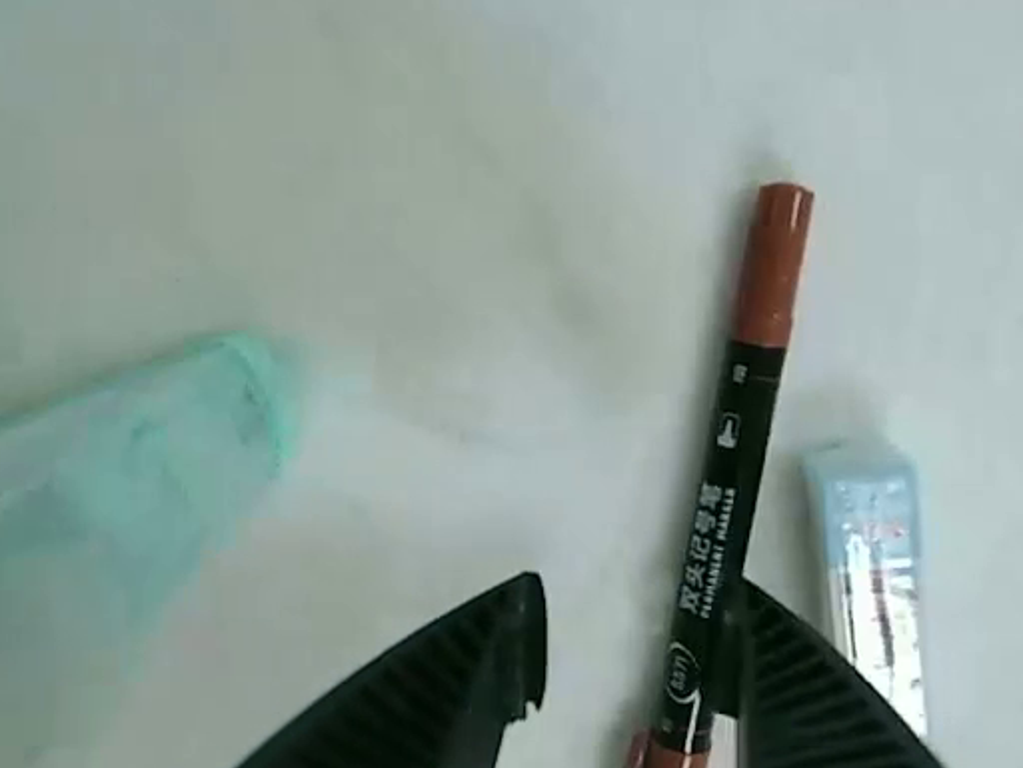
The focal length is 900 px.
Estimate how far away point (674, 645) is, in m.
0.160
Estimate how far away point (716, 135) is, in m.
0.136
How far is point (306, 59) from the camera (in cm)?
13.1
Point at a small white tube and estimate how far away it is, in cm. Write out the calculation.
Pixel: (866, 581)
Edges: (824, 594), (918, 585)
Size in pixels = √((918 - 824)² + (594 - 585)²) = 94 px
Physical size ≈ 1.6 cm
Depth = focal length × physical size / size in pixels = 900 × 1.6 / 94 = 15.3 cm
